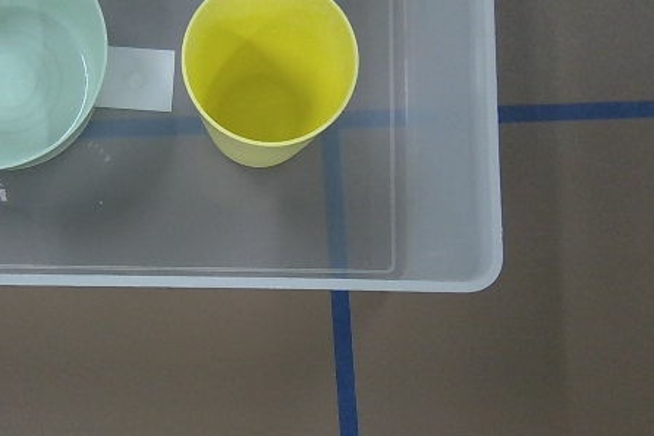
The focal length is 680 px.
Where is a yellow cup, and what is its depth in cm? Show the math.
Location: (270, 65)
Edge pixels: (194, 106), (348, 21)
Apparent size = sqrt((348 - 194)^2 + (106 - 21)^2) = 176 px
Physical size ≈ 8.5 cm
Distance = focal length * physical size / apparent size = 680 * 8.5 / 176 = 32.8 cm
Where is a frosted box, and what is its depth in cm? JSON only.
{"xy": [131, 278], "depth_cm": 26.8}
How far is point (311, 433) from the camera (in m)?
0.364
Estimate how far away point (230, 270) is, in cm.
36.9
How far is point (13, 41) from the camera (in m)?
0.376
